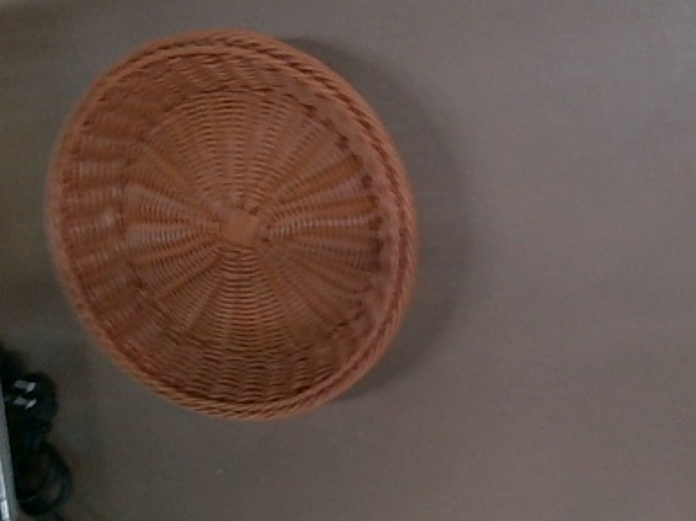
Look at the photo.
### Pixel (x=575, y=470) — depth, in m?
0.55

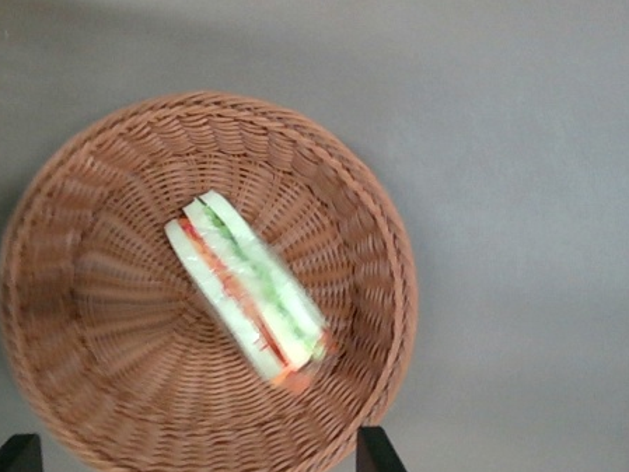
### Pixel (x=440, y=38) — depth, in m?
0.42

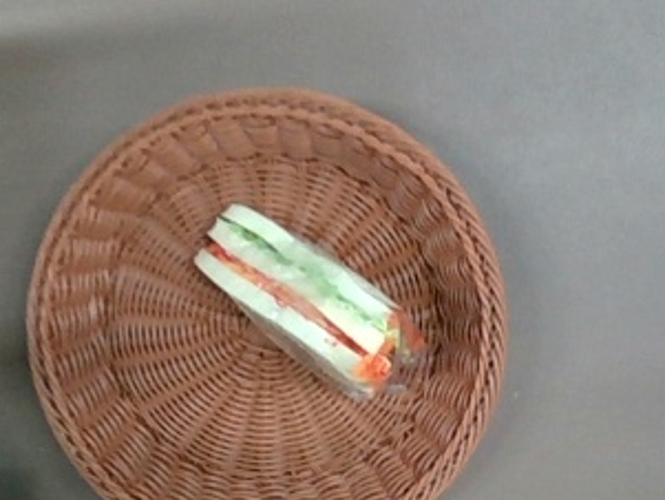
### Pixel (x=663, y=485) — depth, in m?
0.58

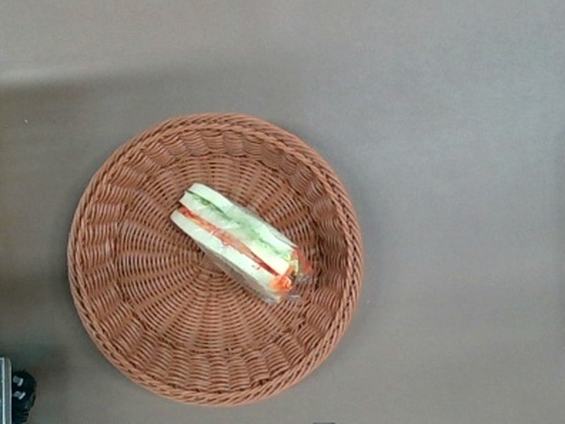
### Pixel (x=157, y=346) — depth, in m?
0.58

